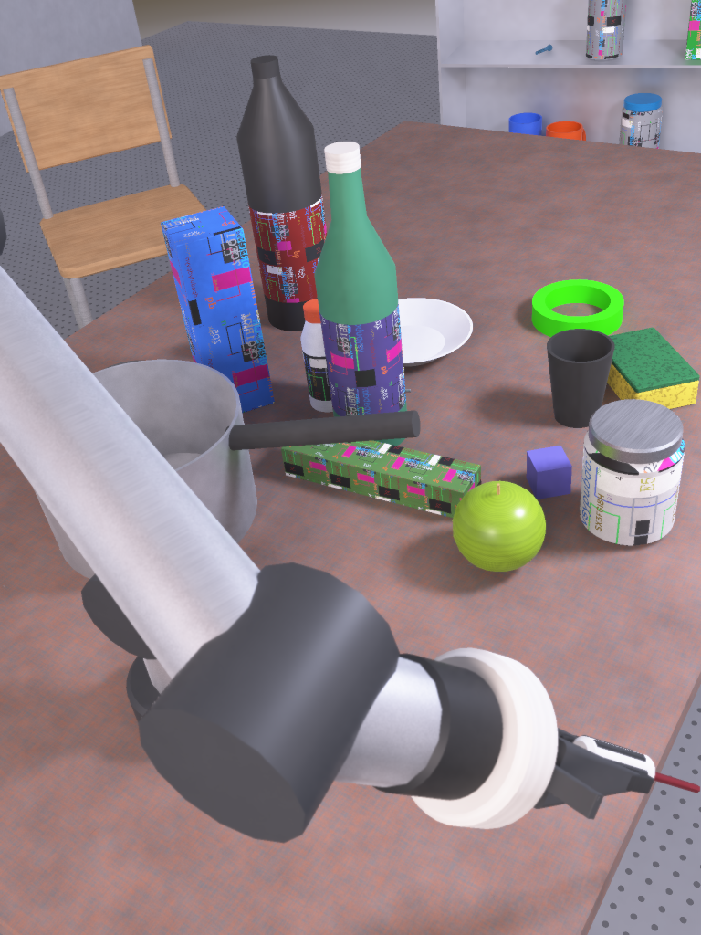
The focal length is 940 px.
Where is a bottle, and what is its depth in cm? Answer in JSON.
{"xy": [282, 194], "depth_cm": 106.4}
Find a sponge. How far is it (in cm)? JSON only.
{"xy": [651, 370], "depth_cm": 96.5}
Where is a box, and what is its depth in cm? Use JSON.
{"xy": [385, 473], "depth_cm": 87.8}
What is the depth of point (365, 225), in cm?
83.9
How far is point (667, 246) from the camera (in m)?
1.25
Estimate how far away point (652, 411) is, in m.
0.79
